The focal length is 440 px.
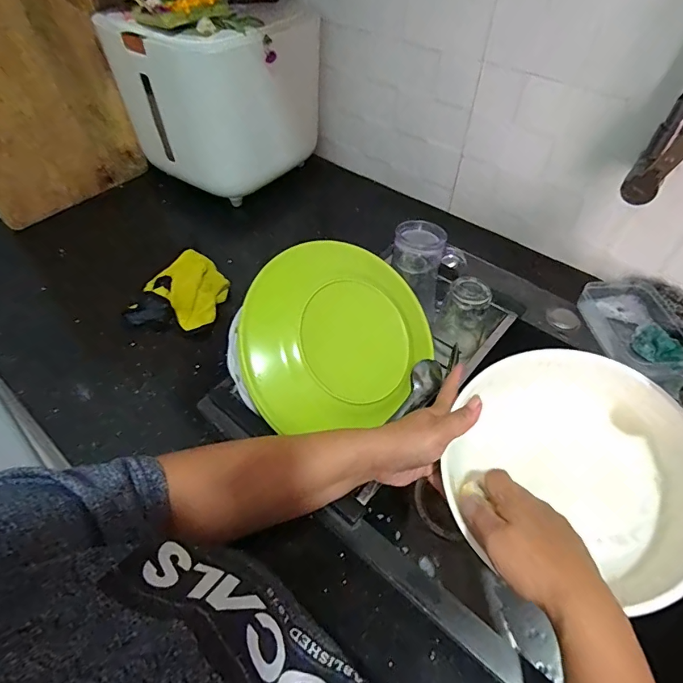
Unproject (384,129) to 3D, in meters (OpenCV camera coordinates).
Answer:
(0.074, -0.364, 0.739)

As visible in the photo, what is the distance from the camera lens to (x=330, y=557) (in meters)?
0.395

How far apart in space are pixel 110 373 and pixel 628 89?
2.252 ft

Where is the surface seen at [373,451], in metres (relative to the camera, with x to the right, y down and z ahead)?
(0.028, 0.095, 0.391)

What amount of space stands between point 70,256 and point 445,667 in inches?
29.82

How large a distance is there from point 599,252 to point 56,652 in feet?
2.258

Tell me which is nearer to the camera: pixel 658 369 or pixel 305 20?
pixel 658 369

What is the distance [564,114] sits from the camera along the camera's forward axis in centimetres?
54.0

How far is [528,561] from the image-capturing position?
31.4 cm

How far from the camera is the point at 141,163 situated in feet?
2.622

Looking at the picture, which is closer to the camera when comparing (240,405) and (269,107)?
(240,405)

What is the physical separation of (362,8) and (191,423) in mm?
636

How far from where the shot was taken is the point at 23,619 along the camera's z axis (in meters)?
0.211

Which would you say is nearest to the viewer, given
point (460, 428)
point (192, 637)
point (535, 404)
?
point (192, 637)

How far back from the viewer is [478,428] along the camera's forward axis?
1.541 ft

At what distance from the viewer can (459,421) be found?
15.75 inches

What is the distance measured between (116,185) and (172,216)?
143 mm

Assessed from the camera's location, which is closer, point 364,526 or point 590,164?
point 364,526

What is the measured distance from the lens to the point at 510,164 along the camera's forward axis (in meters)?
0.620

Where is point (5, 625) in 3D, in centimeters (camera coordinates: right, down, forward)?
(-14.9, 12.5, 20.4)

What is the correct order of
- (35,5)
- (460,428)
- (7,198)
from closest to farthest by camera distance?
(460,428) → (35,5) → (7,198)

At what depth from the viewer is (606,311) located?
0.572 meters

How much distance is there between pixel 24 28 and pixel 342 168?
48.7 cm
